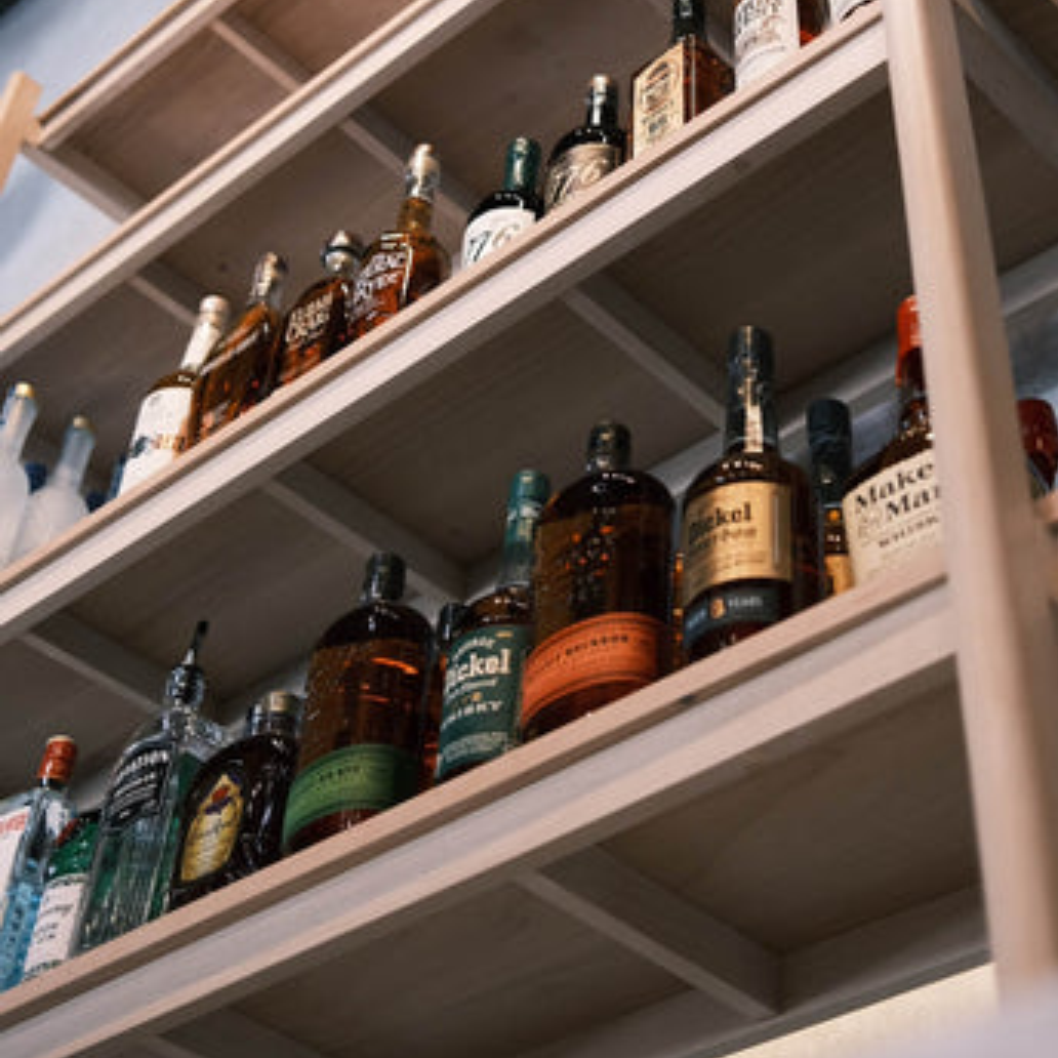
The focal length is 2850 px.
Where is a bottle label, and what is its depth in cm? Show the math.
Position in the image: (481, 696)
Edge pixels: (444, 776), (502, 625)
Size in pixels = sqrt((502 - 444)^2 + (776 - 625)^2) = 162 px
Actual size ≈ 14.4 cm
Depth = focal length * actual size / size in pixels = 2850 * 14.4 / 162 = 253.3 cm
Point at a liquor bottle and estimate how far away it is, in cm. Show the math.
Position in the image: (149, 807)
Edge pixels: (103, 942), (207, 625)
Size in pixels = sqrt((207 - 103)^2 + (942 - 625)^2) = 334 px
Actual size ≈ 33.7 cm
Depth = focal length * actual size / size in pixels = 2850 * 33.7 / 334 = 287.6 cm
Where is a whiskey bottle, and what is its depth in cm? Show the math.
Position in the image: (745, 518)
Edge pixels: (736, 641), (761, 330)
Size in pixels = sqrt((761 - 736)^2 + (641 - 330)^2) = 312 px
Actual size ≈ 26.3 cm
Depth = focal length * actual size / size in pixels = 2850 * 26.3 / 312 = 240.2 cm
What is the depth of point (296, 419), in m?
2.83
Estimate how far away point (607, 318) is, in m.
2.80
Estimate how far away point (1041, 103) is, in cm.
249.2
